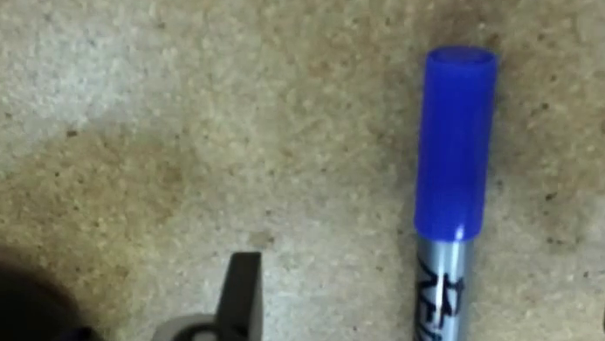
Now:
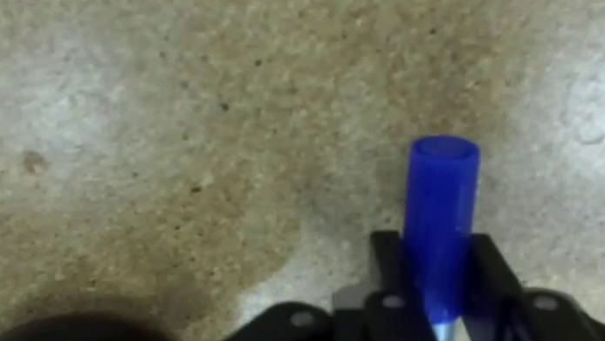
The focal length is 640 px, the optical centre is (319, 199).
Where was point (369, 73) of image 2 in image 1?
[239, 9]
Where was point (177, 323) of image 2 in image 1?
[67, 276]
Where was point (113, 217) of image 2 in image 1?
out of view
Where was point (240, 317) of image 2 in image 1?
[130, 272]
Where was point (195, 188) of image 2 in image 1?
[70, 131]
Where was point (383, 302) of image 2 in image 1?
on the gripper
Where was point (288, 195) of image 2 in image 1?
[167, 142]
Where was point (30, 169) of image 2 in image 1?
out of view
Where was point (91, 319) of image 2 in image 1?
out of view
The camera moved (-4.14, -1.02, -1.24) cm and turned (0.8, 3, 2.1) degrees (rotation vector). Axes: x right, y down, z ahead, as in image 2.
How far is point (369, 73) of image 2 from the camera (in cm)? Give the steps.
Match in image 1: (239, 9)
Lens distortion: small
With the camera's turn undone = (239, 9) rotated by (-0.8, -3, -2.1) degrees = (198, 21)
Parallax in x = 198 - 369 = -171 px
Pixels from centre = 198 - 319 = -121 px
Depth = (focal length * move right - pixels from centre * move ahead) / parallax = (640 * (-4.14) - (-121) * (-1.24)) / (-171) = (-2649.6 - 150.04) / (-171) = -2799.64 / (-171) = 16.4 cm
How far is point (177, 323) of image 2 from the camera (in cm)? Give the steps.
Match in image 1: (67, 276)
Lens distortion: small
With the camera's turn undone = (67, 276) rotated by (-0.8, -3, -2.1) degrees = (30, 297)
Parallax in x = 30 - 177 = -147 px
Pixels from centre = 30 - 319 = -289 px
Depth = (focal length * move right - pixels from centre * move ahead) / parallax = (640 * (-4.14) - (-289) * (-1.24)) / (-147) = (-2649.6 - 358.36) / (-147) = -3007.96 / (-147) = 20.5 cm
